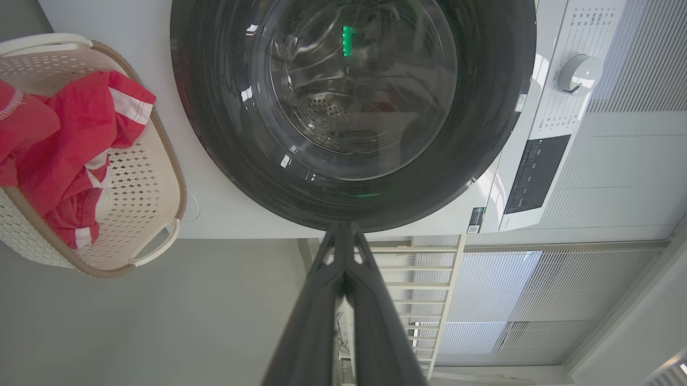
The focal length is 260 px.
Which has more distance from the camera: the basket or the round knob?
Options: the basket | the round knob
the basket
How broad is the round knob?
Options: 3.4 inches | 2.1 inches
2.1 inches
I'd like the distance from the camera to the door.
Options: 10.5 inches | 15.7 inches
15.7 inches
